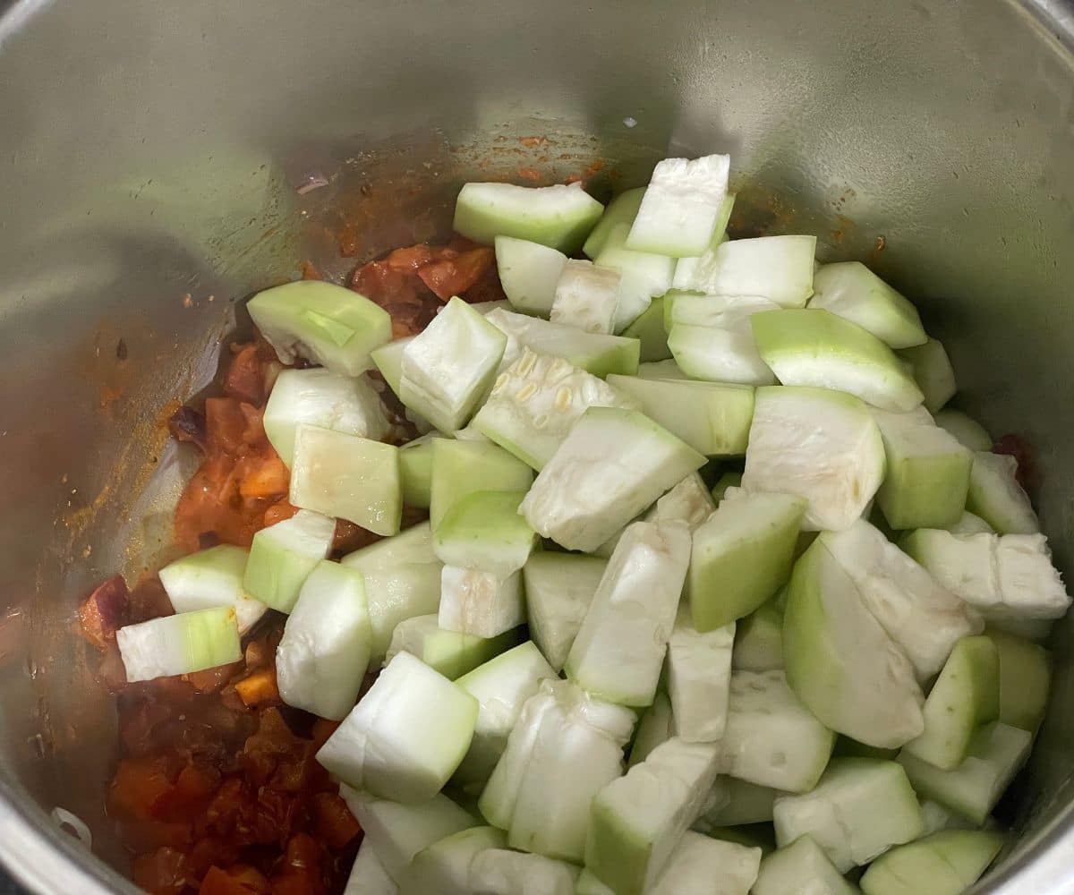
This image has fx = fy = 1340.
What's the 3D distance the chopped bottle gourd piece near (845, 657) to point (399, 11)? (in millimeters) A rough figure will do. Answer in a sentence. The vector from the chopped bottle gourd piece near (845, 657) to point (399, 11) has a length of 165 millimeters.
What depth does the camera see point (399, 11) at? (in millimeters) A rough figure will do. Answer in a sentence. The estimated depth of point (399, 11) from the camera is 290 millimeters.
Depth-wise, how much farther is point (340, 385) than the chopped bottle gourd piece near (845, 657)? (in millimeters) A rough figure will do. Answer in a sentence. Taking the chopped bottle gourd piece near (845, 657) as the reference, point (340, 385) is farther away by 58 millimeters.
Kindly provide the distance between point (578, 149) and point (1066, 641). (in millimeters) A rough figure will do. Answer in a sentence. The vector from point (578, 149) to point (1066, 641) has a length of 158 millimeters.
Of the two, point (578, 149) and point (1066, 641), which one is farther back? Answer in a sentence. Looking at point (578, 149) and point (1066, 641), the one further back is point (578, 149).
